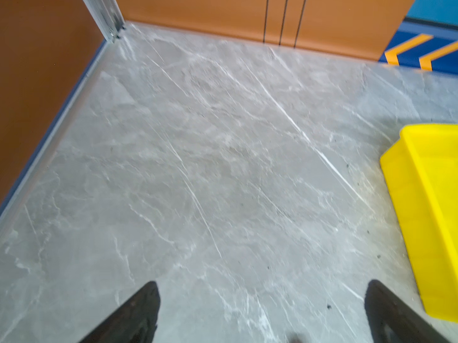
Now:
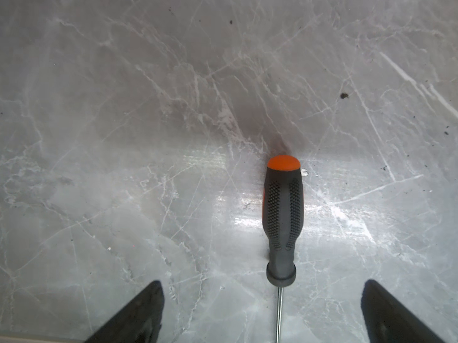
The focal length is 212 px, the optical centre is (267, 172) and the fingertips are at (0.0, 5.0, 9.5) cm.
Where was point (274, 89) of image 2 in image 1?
[291, 303]
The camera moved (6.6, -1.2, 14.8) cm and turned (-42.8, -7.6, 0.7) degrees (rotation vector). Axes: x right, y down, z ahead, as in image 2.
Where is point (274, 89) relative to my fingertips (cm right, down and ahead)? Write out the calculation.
In image 1: (291, 303)
Lens distortion: small
With the camera's turn undone = (291, 303) rotated by (42.8, 7.6, -0.7) degrees = (317, 131)
Shift in x = 317 - 274 = 43 px
Pixels from centre = 317 - 267 = 50 px
Depth = (focal length · move right - pixels from centre · move ahead) / shift = (212 · 6.6 - 50 · 14.8) / 43 = (1399.2 - 740) / 43 = 659.2 / 43 = 15.3 cm
Right of the camera ≈ 0.6 cm
Down from the camera ≈ -5.6 cm
Offset = (right, down, depth) - fingertips = (0.6, -5.6, 15.3) - (0.0, 5.0, 9.5) = (0.6, -10.6, 5.8) cm
If I closed now, would that point be between the fingertips? no
